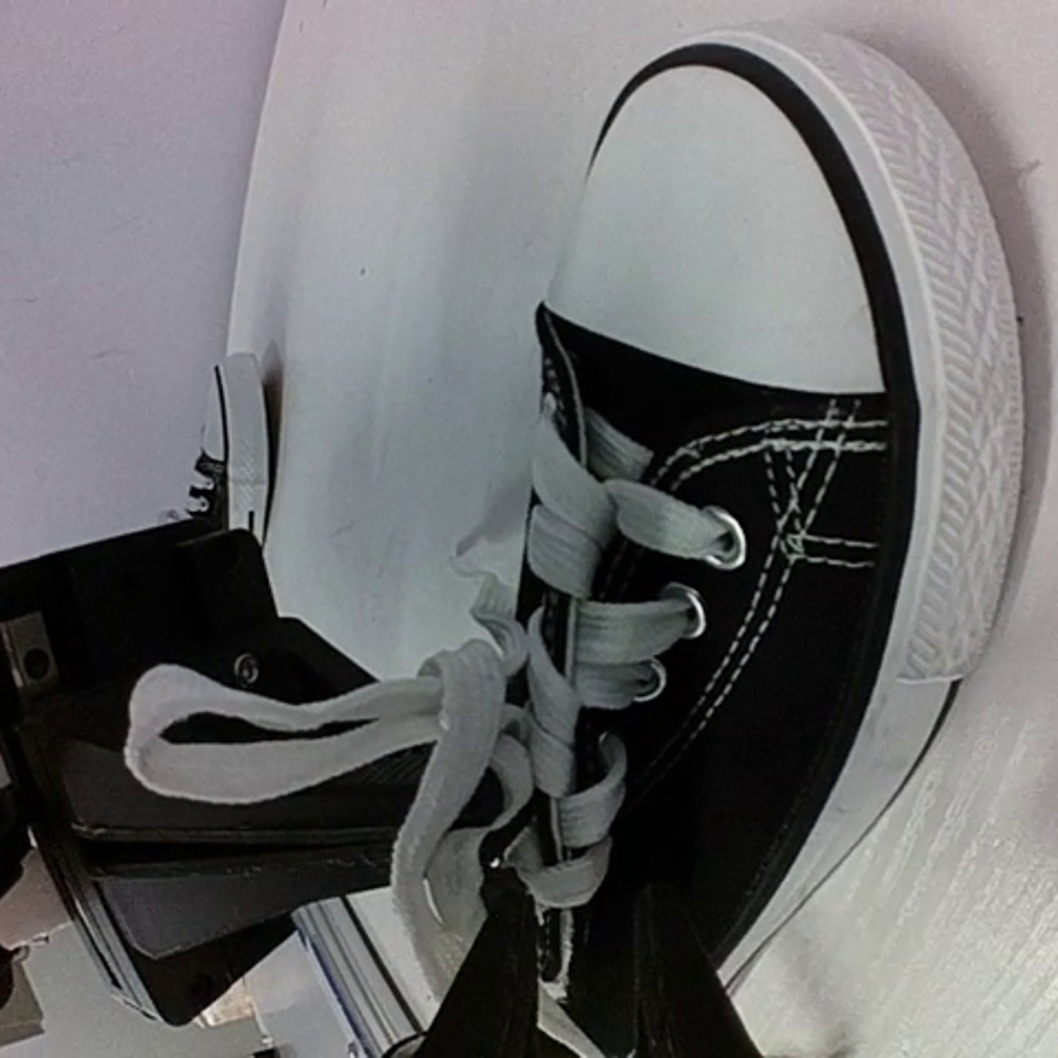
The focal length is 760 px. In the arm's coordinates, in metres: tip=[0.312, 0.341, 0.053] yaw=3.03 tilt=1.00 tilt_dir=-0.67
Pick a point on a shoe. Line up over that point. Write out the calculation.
Shoe: at (781, 375)
Where the gripper would land: (748, 852)
Error right in the picture ≈ 0.015 m
Error up in the picture ≈ 0.071 m
Picture right, in the arm's axes = (cos(yaw), sin(yaw)) = (cos(3.03), sin(3.03)) = (-0.994, 0.111)
Picture up, in the arm's axes = (-sin(yaw), cos(yaw)) = (-0.111, -0.994)
Move = error right × picture right + error up × picture up = 0.015 × (-0.994, 0.111) + 0.071 × (-0.111, -0.994) = (-0.023, -0.069) m
New position = tip + move = (0.312, 0.341) + (-0.023, -0.069) = (0.289, 0.272) m
Length of the move = √((-0.023)² + (-0.069)²) = 0.073 m
Lined up before moving (within 0.02 m)? 0.073 ≥ 0.02, so no
